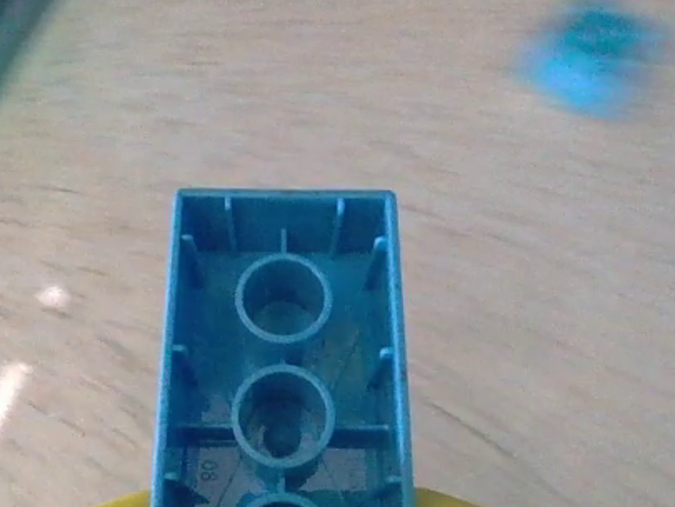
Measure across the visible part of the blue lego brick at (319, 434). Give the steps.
True size ≈ 3.0 cm
Edge pixels: (157, 434), (409, 434)
Apparent size = 409 − 157 = 252 px
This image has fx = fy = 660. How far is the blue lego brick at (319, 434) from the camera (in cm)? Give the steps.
Depth = focal length × true size ÷ apparent size = 660 × 3.0 ÷ 252 = 7.9 cm
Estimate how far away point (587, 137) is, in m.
0.23
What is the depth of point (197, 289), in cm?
9.4
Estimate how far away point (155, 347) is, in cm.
19.5
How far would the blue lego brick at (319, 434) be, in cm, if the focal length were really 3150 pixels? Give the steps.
Depth = focal length × true size ÷ apparent size = 3150 × 3.0 ÷ 252 = 37.5 cm
